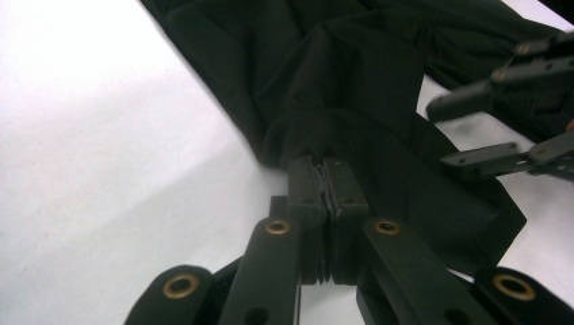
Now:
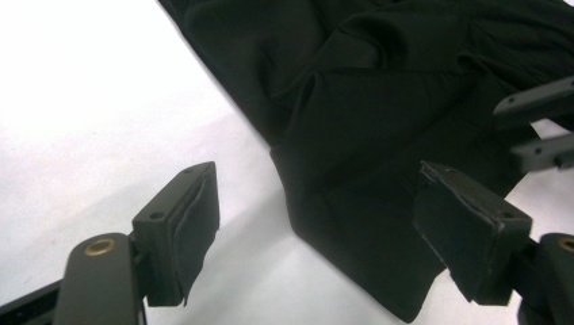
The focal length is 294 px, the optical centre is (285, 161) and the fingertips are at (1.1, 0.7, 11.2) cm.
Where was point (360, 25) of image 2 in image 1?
[335, 29]
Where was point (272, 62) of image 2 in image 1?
[255, 63]
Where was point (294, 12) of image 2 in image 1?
[274, 14]
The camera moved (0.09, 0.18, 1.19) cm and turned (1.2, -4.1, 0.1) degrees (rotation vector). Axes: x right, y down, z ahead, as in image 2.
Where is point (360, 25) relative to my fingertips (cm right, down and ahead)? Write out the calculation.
Same point in image 1: (335, 29)
Lens distortion: small
Corrected for the turn = (335, 29) rotated by (-1.2, 4.1, -0.1) degrees = (356, 34)
Disparity in y = 34 - 25 = 9 px, too small to triangulate
Depth ~ 19.7 cm
Right of the camera = (x - centre x) * depth / focal length = (360 - 285) * 19.7 / 294 = 5.0 cm
Down from the camera = (y - centre y) * depth / focal length = (25 - 161) * 19.7 / 294 = -9.1 cm
From the fingertips = (right, down, depth) - fingertips = (5.0, -9.1, 19.7) - (1.1, 0.7, 11.2) = (3.9, -9.8, 8.5) cm
Between the fingers? no
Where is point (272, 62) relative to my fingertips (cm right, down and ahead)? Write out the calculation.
Same point in image 1: (255, 63)
Lens distortion: small
Corrected for the turn = (255, 63) rotated by (-1.2, 4.1, -0.1) degrees = (276, 70)
Disparity in y = 70 - 62 = 8 px, too small to triangulate
Depth ~ 18.3 cm
Right of the camera = (x - centre x) * depth / focal length = (272 - 285) * 18.3 / 294 = -0.8 cm
Down from the camera = (y - centre y) * depth / focal length = (62 - 161) * 18.3 / 294 = -6.2 cm
From the fingertips = (right, down, depth) - fingertips = (-0.8, -6.2, 18.3) - (1.1, 0.7, 11.2) = (-1.9, -6.9, 7.1) cm
Between the fingers? no
